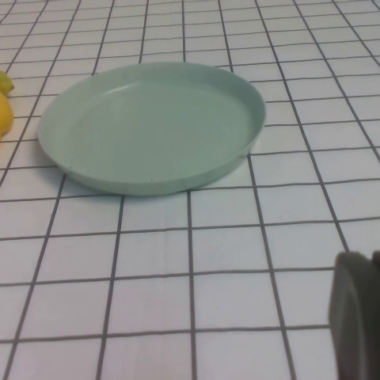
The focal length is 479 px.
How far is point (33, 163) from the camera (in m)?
0.386
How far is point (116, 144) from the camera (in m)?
0.398
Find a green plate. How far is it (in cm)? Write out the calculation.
Location: (150, 128)
Edges: (38, 129), (262, 129)
Apparent size = 262 - 38 = 224 px
Actual size: about 18.2 cm
Distance from the camera = focal length * actual size / apparent size = 479 * 18.2 / 224 = 38.9 cm
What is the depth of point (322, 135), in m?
0.400
